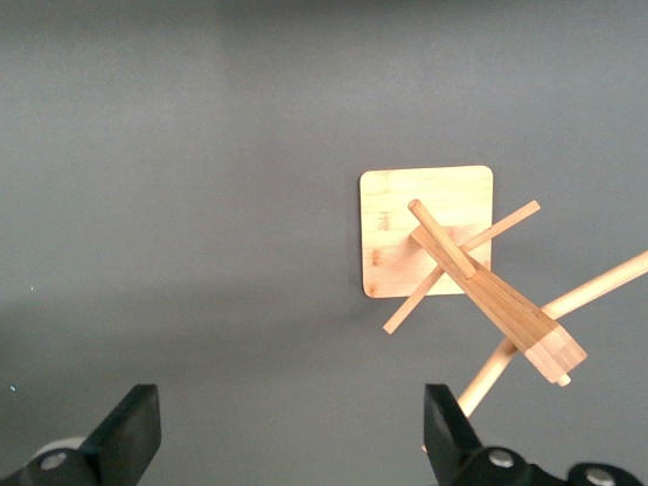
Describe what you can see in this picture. A light wooden stand with a square base, a thick post and several round pegs is on the right, against a plain grey surface. Two black gripper fingers reach in from the bottom edge. Most of the left side is empty, apart from a bit of something whitish partly hidden by the left finger.
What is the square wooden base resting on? The square base is on a plain grey surface.
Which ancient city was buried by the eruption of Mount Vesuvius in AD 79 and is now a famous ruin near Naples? Pompeii was buried by that eruption.
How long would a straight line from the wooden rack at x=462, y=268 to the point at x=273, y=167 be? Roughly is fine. 0.29 metres
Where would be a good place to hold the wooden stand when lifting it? Around its thick central post
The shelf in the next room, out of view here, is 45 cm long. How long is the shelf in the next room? 45 cm
